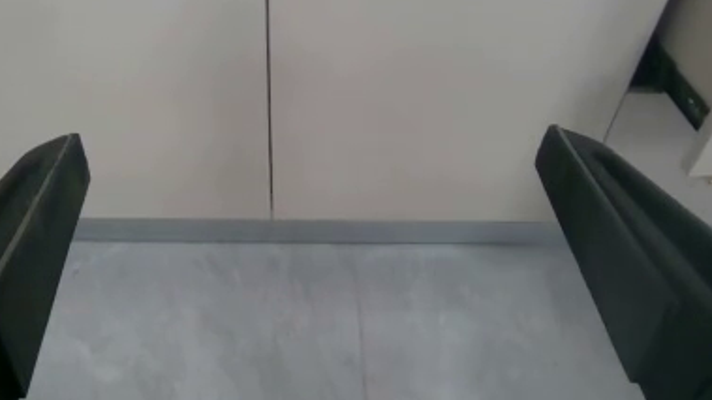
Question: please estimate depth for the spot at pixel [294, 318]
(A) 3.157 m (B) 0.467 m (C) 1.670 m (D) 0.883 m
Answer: (D) 0.883 m

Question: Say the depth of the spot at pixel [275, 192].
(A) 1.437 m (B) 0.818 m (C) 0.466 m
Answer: (B) 0.818 m

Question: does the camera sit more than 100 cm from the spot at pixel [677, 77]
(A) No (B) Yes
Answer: (A) No

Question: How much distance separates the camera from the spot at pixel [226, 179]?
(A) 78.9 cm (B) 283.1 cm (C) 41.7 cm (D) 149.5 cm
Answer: (A) 78.9 cm

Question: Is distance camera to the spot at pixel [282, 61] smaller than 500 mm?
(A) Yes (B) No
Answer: (B) No

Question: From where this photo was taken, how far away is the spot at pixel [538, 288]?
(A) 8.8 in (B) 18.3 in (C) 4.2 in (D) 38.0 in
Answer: (D) 38.0 in

